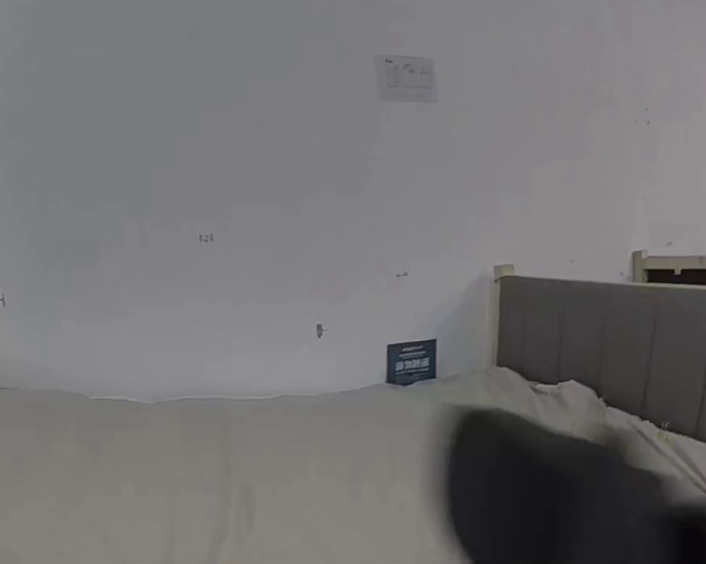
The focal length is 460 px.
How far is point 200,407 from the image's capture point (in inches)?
44.75

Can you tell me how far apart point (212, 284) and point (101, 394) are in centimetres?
47.3

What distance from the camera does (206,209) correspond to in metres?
1.266

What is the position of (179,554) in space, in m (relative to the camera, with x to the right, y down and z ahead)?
(-0.203, 0.386, 0.545)

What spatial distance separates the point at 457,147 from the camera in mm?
1521

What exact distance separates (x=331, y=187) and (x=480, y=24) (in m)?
0.883

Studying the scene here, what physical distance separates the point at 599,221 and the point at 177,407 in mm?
1687

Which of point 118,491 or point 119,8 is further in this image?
point 119,8

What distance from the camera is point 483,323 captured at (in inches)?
62.68

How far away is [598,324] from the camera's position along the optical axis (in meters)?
1.051

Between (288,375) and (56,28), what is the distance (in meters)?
1.312

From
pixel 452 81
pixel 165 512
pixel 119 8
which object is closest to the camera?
pixel 165 512

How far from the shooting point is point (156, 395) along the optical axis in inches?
49.35

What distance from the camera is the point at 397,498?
2.454ft

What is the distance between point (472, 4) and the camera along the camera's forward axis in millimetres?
1529

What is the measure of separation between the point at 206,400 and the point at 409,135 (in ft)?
3.335

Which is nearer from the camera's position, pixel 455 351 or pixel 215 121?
pixel 215 121

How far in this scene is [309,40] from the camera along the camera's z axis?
4.360 feet

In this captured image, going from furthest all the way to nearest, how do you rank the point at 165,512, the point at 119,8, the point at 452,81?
the point at 452,81 → the point at 119,8 → the point at 165,512

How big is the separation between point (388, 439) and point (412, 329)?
54.8 cm

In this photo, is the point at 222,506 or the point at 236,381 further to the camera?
the point at 236,381

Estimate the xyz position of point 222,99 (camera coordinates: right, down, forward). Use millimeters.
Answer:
(-373, -543, 1254)

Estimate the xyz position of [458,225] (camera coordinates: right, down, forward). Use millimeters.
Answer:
(356, -176, 1536)
